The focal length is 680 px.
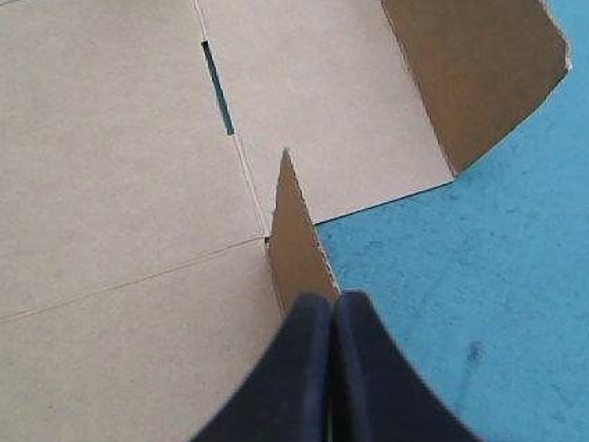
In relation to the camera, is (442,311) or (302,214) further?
(442,311)

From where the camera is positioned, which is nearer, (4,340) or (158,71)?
(4,340)

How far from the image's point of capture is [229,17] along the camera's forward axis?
1.269ft

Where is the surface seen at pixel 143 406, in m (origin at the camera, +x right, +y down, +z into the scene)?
(-0.069, 0.085, 0.328)

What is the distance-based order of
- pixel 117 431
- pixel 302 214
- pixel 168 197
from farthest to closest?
pixel 168 197 → pixel 117 431 → pixel 302 214

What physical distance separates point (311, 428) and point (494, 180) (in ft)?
0.96

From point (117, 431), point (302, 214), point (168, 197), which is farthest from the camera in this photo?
point (168, 197)

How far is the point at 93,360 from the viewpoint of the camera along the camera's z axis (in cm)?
33.4

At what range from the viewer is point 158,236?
1.153 feet

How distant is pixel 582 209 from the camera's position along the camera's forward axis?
0.34 m

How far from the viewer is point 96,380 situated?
13.06 inches

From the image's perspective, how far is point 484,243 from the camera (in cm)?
34.2

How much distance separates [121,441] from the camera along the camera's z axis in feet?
1.06

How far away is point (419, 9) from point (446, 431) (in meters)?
0.31

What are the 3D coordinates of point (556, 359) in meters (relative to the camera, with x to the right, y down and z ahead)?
(0.122, 0.064, 0.324)

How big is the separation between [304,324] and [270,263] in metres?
0.24

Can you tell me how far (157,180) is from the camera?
14.17 inches

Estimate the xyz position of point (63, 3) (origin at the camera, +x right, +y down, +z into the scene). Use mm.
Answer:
(-133, -126, 393)

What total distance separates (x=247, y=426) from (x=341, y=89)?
30.8 centimetres

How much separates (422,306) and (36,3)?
27.5cm

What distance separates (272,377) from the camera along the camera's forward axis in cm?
9.1

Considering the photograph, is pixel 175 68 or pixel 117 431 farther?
pixel 175 68

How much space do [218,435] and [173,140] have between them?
0.30 m
